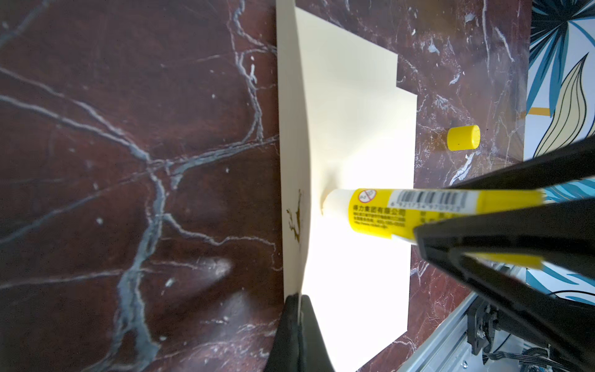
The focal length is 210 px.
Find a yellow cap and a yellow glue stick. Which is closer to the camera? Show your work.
Yellow cap: pixel (463, 136), depth ~ 23.4 cm
Yellow glue stick: pixel (381, 212), depth ~ 10.3 cm
Compare the depths: 10.3 < 23.4
Closer to the camera: yellow glue stick
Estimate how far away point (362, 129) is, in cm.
15.8
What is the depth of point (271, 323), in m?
0.123
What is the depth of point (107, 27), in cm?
7.7
